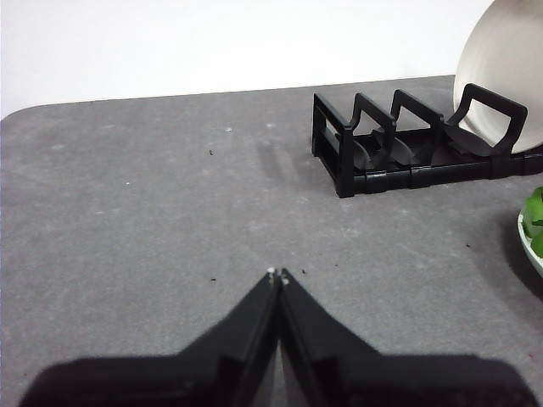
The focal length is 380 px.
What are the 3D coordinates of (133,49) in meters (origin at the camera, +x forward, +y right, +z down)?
(0.686, -0.255, -0.274)

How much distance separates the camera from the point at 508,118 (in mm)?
468

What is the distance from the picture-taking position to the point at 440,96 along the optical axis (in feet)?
2.327

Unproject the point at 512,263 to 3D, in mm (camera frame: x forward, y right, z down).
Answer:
(319, 193, 49)

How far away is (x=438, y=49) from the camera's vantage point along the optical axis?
2.636 feet

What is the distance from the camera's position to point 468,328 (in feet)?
0.869

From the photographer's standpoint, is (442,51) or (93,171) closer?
(93,171)

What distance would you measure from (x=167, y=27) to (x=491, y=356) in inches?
26.75

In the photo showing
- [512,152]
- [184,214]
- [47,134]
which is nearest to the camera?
[184,214]

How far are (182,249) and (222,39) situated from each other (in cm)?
50.1

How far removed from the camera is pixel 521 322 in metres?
0.268

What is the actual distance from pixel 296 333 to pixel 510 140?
430 millimetres

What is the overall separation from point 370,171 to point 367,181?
12mm

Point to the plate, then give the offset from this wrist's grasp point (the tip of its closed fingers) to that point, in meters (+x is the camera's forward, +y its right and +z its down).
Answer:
(523, 235), offset (0.173, 0.194, -0.002)

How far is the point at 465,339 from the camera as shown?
0.845 ft

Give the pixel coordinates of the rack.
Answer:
(399, 152)

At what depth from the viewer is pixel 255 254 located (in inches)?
13.20

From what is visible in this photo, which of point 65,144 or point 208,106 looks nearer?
point 65,144

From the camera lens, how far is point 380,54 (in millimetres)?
786
